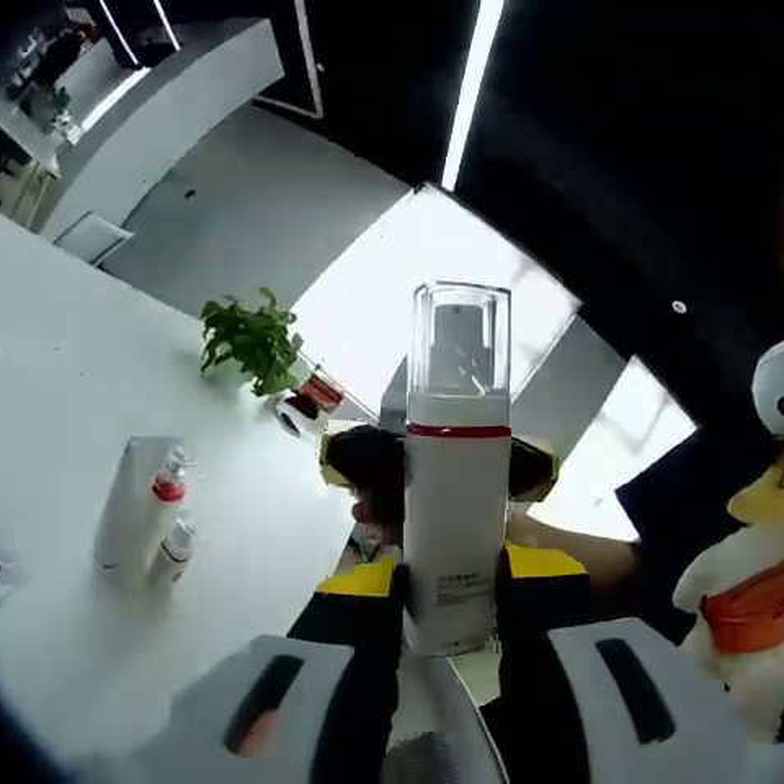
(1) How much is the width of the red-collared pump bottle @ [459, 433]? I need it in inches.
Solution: roughly 1.1 inches
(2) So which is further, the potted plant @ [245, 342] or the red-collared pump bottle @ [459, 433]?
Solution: the potted plant
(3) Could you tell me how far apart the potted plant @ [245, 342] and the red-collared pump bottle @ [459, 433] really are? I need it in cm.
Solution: roughly 100.6 centimeters
